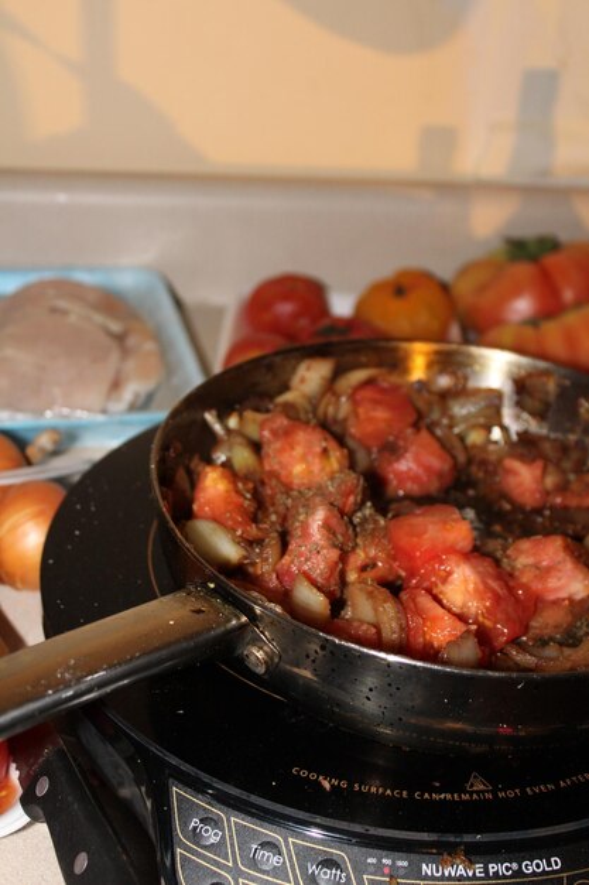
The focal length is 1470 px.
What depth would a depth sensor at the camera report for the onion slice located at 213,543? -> 25.3 inches.
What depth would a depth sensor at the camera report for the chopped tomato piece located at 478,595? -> 24.6 inches.
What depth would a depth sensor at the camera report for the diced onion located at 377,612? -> 23.9 inches.
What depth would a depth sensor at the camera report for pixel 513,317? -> 37.7 inches.
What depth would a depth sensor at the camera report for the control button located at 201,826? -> 21.5 inches.
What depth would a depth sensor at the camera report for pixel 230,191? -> 37.7 inches.
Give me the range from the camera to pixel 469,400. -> 30.0 inches.
